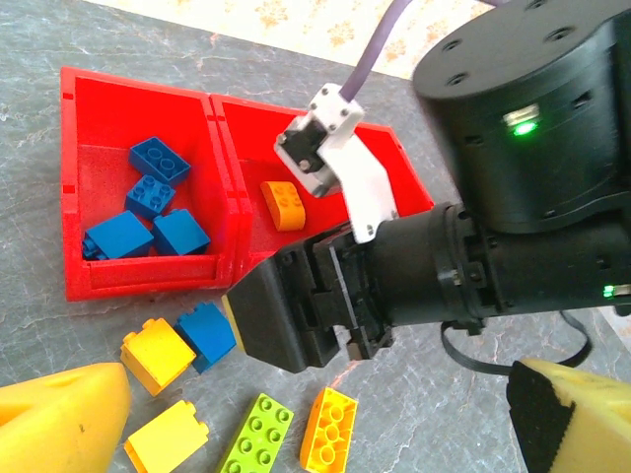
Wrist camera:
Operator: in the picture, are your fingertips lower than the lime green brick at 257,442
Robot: No.
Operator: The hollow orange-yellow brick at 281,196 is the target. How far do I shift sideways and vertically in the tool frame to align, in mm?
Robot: 38 millimeters left / 71 millimeters down.
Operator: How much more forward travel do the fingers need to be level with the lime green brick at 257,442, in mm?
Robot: 116 millimeters.
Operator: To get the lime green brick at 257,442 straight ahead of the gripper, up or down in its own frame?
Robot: Down.
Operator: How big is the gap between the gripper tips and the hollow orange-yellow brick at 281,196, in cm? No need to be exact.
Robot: 34 centimeters.
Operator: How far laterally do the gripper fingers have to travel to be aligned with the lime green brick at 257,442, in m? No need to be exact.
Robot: 0.04 meters left.
